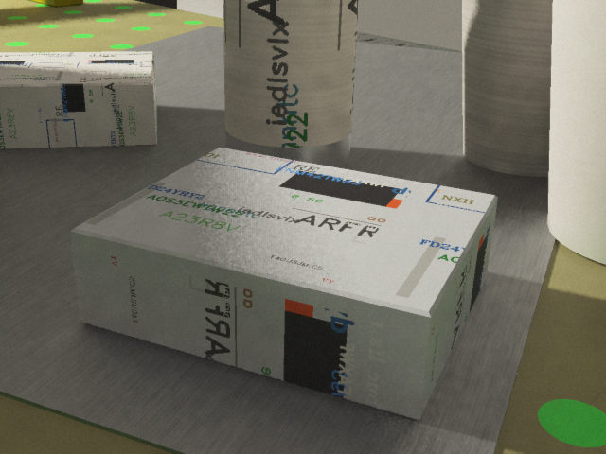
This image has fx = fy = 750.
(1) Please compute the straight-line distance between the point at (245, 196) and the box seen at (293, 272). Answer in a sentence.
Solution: The straight-line distance between the point at (245, 196) and the box seen at (293, 272) is 0.047 m.
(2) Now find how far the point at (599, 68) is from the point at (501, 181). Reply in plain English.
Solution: Straight-line distance, the point at (501, 181) to the point at (599, 68): 0.095 m.
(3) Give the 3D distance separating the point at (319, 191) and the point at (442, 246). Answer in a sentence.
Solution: In the real scene, the point at (319, 191) and the point at (442, 246) are separated by 0.046 m, point to point.
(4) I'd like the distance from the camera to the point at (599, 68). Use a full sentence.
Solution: The distance from the camera to the point at (599, 68) comes out to 0.217 m.
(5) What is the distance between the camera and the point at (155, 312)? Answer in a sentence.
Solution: The point at (155, 312) appears at a camera distance of 0.186 m.
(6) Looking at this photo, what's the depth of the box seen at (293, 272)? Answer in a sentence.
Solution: From the lens, the box seen at (293, 272) is about 0.169 m away.
